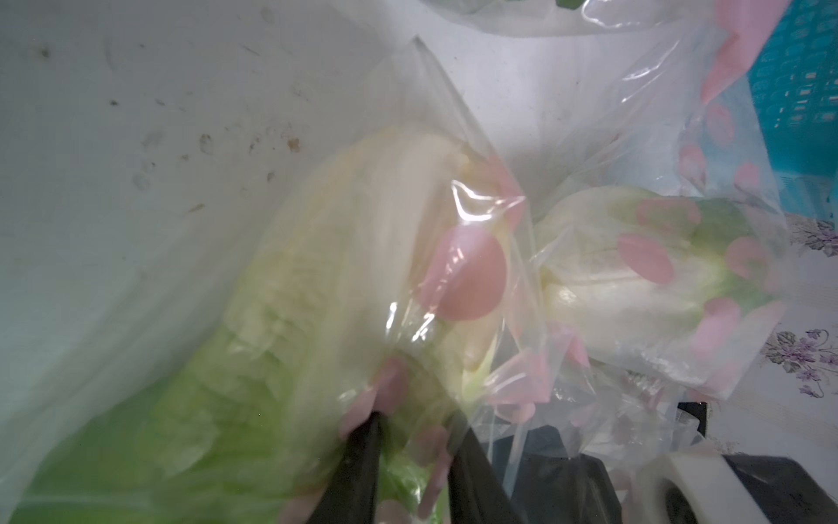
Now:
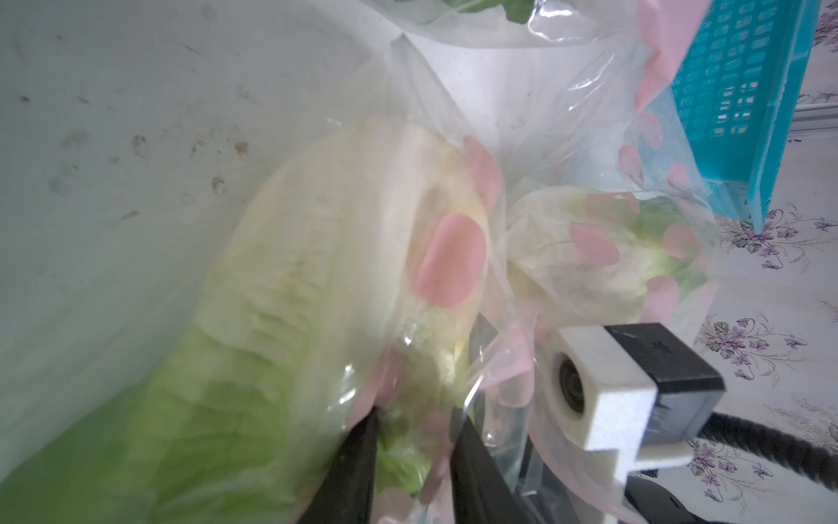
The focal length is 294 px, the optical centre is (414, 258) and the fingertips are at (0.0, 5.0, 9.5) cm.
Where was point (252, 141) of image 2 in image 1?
[303, 137]
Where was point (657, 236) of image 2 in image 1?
[718, 250]
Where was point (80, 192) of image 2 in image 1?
[156, 187]
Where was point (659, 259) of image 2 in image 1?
[719, 274]
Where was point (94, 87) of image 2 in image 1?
[169, 90]
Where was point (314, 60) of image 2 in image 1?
[362, 56]
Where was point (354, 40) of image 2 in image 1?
[395, 36]
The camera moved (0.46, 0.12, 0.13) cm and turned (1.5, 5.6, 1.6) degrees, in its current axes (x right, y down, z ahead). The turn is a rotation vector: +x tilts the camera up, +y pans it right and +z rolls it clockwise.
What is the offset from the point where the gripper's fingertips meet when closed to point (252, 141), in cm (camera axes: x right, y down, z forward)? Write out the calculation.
Match in image 1: (303, 137)
Lens distortion: small
Corrected for the turn = (303, 137) rotated by (-1.5, -5.6, -1.6) degrees = (267, 145)
Disparity in x = 267 − 252 = 15 px
Pixels from centre = 267 − 414 = -147 px
Depth = (focal length × move right − pixels from centre × move ahead) / disparity = (294 × 0.46 − (-147) × 0.13) / 15 = (135.24 − (-19.11)) / 15 = 154.35 / 15 = 10.3 cm
Right of the camera ≈ -5.6 cm
Down from the camera ≈ -3.8 cm
Offset = (right, down, depth) − fingertips = (-5.6, -3.8, 10.3) − (0.0, 5.0, 9.5) = (-5.6, -8.8, 0.8) cm
Would closing now pinch that exact spot? no
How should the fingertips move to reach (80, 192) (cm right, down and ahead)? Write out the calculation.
Match in image 1: (156, 187)
Lens distortion: small
Corrected for the turn = (156, 187) rotated by (-1.5, -5.6, -1.6) degrees = (100, 197)
Disparity in x = 100 − 80 = 20 px
Pixels from centre = 100 − 414 = -314 px
Depth = (focal length × move right − pixels from centre × move ahead) / disparity = (294 × 0.46 − (-314) × 0.13) / 20 = (135.24 − (-40.82)) / 20 = 176.06 / 20 = 8.8 cm
Right of the camera ≈ -10.0 cm
Down from the camera ≈ -1.8 cm
Offset = (right, down, depth) − fingertips = (-10.0, -1.8, 8.8) − (0.0, 5.0, 9.5) = (-10.0, -6.8, -0.7) cm
Would closing now pinch that exact spot? no
